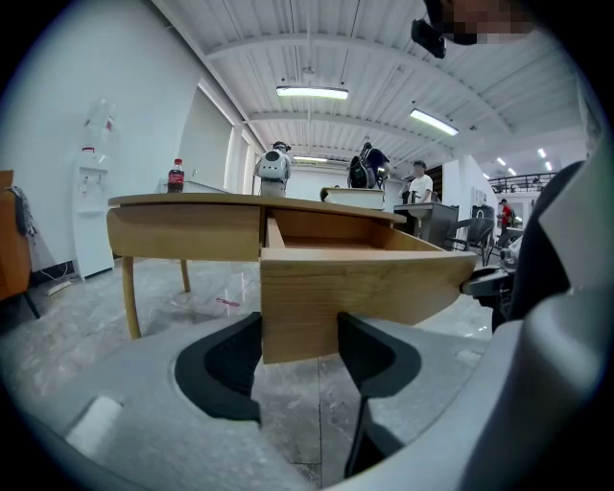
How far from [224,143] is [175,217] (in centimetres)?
346.0

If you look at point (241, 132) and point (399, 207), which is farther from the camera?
point (241, 132)

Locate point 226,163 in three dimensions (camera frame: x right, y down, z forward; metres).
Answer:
(-1.734, -1.834, 2.841)

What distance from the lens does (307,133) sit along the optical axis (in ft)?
11.696

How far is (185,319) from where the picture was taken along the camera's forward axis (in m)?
0.446

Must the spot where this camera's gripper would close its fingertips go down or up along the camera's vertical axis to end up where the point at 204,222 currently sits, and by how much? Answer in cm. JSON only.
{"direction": "up", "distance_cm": 9.6}

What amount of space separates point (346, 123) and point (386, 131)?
3.160 ft

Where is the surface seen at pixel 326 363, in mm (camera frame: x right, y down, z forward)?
(71, 364, 362)

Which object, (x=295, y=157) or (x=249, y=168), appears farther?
(x=295, y=157)

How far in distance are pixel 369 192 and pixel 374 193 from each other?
1.2 cm

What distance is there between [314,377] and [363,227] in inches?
18.10

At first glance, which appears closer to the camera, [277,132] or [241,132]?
[241,132]

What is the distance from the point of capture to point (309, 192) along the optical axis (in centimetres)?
572.2

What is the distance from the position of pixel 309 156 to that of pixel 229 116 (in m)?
2.995

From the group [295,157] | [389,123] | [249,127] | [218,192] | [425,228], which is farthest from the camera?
[295,157]

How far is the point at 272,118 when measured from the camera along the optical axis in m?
2.693

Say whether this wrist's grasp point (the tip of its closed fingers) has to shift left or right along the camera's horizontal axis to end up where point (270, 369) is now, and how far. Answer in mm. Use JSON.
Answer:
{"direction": "left", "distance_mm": 102}

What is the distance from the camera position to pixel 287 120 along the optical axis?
8.978 feet

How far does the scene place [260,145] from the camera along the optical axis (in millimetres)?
4151

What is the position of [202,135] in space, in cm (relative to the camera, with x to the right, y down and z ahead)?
(-171.2, -185.4, 184.0)

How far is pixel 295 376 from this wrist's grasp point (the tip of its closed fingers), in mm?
375

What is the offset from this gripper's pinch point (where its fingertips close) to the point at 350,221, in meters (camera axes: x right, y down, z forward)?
(0.131, -0.120, 0.299)

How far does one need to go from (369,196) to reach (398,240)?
13.7 centimetres

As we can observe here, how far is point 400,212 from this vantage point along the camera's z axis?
1924 millimetres

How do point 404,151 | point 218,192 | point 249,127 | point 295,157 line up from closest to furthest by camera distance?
point 218,192, point 249,127, point 404,151, point 295,157

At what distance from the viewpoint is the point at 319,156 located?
4.809 meters

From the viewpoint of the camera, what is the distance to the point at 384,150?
3812mm
